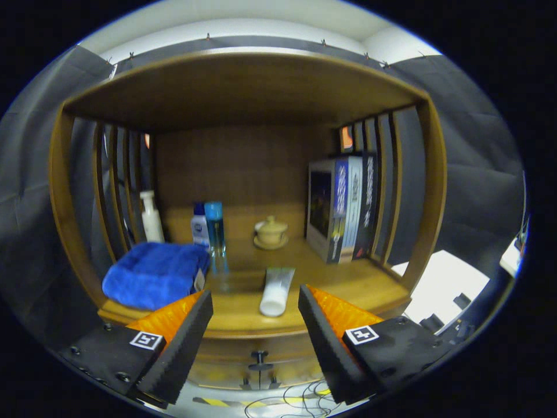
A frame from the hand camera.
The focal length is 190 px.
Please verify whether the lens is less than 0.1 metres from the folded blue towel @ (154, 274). nope
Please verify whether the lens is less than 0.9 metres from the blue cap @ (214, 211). yep
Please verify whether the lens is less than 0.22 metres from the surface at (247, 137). nope
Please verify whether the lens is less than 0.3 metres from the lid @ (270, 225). nope
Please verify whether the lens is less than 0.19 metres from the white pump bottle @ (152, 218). nope
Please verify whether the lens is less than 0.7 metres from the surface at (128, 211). yep
